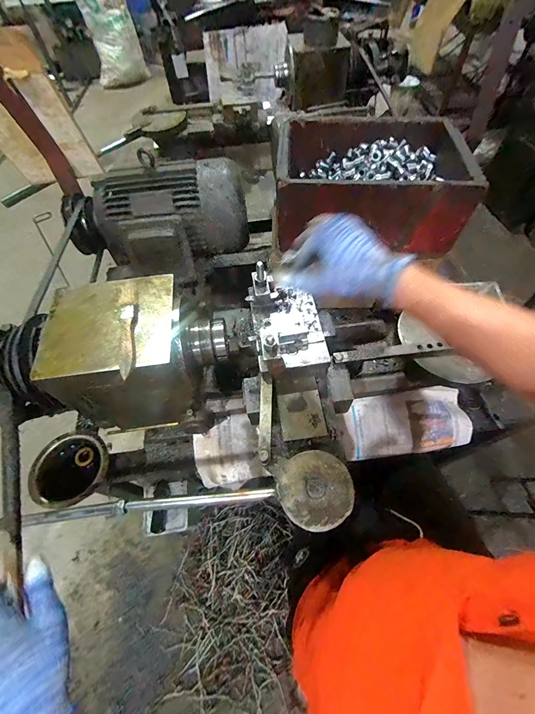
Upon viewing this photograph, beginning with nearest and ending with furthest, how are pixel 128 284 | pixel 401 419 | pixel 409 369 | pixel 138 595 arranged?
pixel 128 284, pixel 409 369, pixel 401 419, pixel 138 595

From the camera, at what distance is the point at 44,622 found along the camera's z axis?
271 mm

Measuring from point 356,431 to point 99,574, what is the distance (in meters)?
1.15

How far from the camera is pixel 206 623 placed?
1024 millimetres

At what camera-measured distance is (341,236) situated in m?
0.31

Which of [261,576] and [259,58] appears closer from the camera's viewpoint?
[261,576]

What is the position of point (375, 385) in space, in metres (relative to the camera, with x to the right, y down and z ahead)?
(0.194, 0.052, 0.554)

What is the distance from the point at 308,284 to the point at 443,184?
0.37 m

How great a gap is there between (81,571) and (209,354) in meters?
1.24

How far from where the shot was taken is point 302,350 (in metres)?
0.50

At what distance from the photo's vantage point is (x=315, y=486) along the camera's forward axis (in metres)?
0.42

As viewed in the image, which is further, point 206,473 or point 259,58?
point 259,58

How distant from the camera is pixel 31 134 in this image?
2.232 feet

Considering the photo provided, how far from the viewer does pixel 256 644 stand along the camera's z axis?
38.51 inches

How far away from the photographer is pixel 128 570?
1.13 m

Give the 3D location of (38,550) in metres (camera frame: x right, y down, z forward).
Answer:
(-0.799, 0.674, 1.074)

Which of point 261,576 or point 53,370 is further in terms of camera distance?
point 261,576

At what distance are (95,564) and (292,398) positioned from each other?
117.0cm

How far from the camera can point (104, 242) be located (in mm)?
701

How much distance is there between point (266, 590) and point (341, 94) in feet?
5.48

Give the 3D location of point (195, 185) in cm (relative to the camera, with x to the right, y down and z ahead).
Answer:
(-14.3, -34.0, 61.1)

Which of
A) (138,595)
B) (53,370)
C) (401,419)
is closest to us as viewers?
(53,370)

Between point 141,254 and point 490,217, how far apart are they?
7.636 ft
